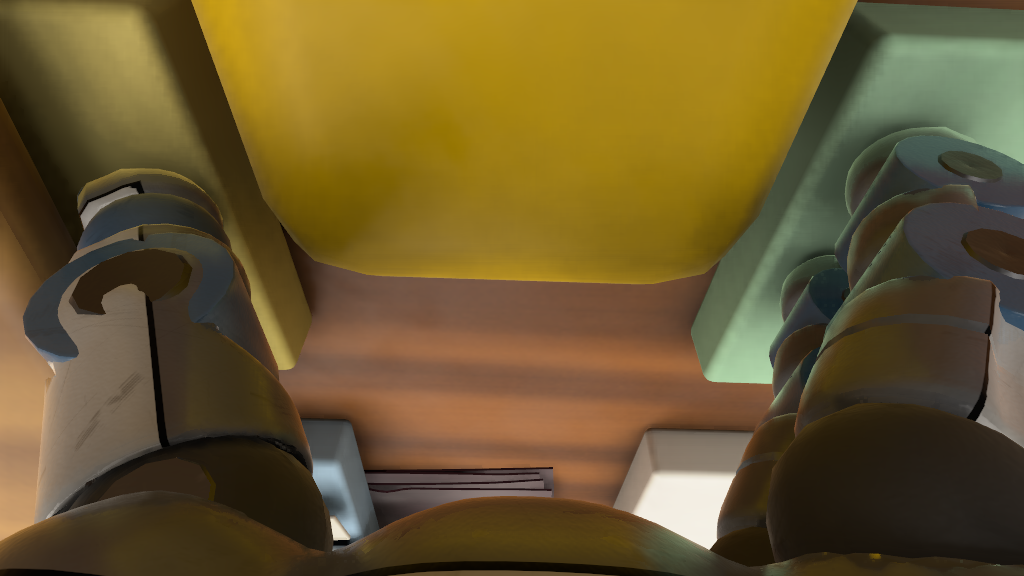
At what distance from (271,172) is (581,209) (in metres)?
0.046

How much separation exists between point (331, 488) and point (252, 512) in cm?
16.8

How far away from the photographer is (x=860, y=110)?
9.5cm

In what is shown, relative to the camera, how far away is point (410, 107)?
0.066m

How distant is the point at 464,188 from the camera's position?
75mm

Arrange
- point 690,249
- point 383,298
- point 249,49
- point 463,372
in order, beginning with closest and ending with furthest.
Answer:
point 249,49 → point 690,249 → point 383,298 → point 463,372

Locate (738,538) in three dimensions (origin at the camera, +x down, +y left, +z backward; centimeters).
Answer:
(3.5, -3.2, -7.4)

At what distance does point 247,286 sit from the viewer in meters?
0.095

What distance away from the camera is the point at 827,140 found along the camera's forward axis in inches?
3.99

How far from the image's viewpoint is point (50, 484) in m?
0.055

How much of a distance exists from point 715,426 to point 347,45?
0.204 meters

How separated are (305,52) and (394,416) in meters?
0.172

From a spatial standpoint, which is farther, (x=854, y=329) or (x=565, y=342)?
(x=565, y=342)

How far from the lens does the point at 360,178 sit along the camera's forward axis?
0.074 meters

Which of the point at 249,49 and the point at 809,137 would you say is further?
the point at 809,137

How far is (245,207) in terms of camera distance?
0.121 m

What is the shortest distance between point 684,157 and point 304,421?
18.9cm

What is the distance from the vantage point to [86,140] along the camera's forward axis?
0.101 m

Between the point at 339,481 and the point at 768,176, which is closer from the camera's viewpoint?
the point at 768,176

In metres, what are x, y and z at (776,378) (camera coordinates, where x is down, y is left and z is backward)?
(0.018, -0.052, -0.103)

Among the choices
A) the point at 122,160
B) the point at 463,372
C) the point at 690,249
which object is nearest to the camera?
the point at 690,249

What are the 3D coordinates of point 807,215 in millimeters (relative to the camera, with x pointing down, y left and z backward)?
(-16, -63, -112)
